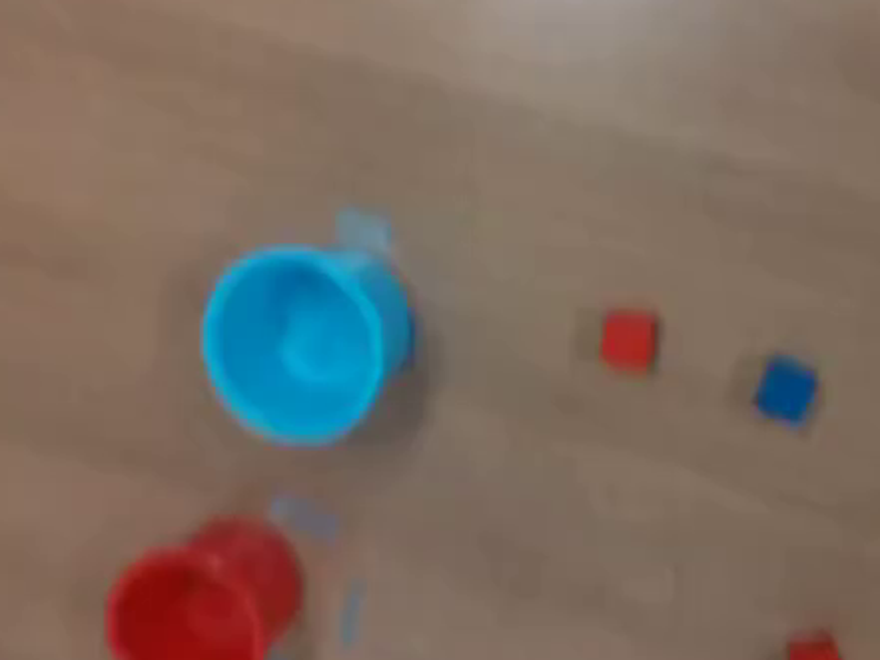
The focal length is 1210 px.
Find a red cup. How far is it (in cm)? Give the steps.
Pixel: (198, 611)
Endpoints: (134, 565), (268, 647)
Span in the image = √((268 - 134)² + (647 - 565)²) = 157 px
Physical span ≈ 9.2 cm
Distance = focal length · physical span / span in the image = 1210 · 9.2 / 157 = 70.9 cm
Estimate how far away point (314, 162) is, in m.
0.69
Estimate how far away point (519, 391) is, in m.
0.69
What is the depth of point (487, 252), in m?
0.68
